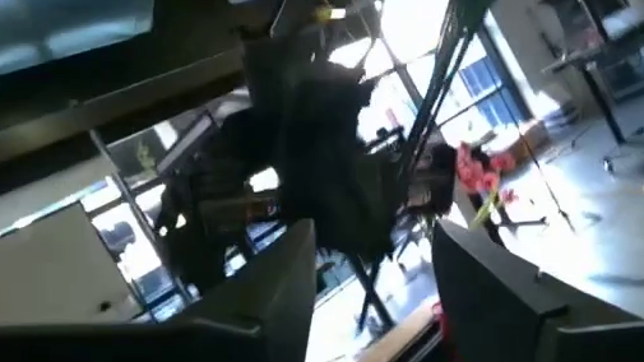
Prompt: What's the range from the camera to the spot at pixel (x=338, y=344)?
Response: 2.84 meters

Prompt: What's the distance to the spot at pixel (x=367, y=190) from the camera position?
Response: 0.25 meters

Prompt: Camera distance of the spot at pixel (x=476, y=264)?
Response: 0.08 meters

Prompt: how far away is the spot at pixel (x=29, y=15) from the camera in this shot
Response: 2.57 meters

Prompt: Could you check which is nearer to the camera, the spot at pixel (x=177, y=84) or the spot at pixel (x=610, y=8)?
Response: the spot at pixel (x=610, y=8)

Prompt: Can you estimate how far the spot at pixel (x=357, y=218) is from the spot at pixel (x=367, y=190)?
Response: 0.02 meters

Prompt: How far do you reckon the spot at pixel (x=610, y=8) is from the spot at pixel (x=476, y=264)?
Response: 3.54 meters

